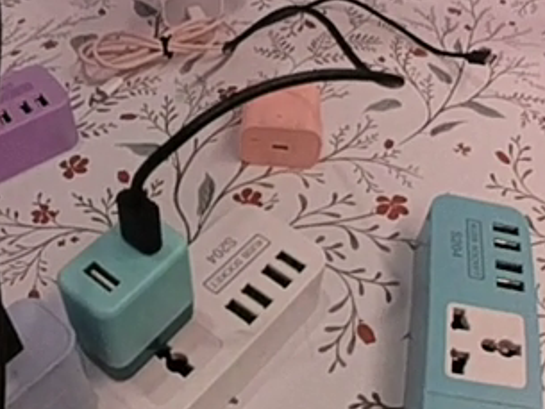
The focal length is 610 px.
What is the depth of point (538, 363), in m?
0.212
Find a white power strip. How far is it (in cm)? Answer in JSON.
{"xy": [190, 358], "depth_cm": 21.6}
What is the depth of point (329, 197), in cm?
30.6
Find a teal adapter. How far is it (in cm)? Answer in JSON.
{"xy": [122, 300], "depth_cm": 17.9}
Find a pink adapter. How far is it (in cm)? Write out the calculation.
Location: (279, 129)
Edge pixels: (240, 126), (322, 126)
Apparent size = 322 - 240 = 82 px
Real size ≈ 4.2 cm
Distance from the camera = focal length × real size / apparent size = 610 × 4.2 / 82 = 31.2 cm
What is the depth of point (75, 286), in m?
0.182
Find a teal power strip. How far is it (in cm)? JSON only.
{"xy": [476, 375], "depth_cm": 21.0}
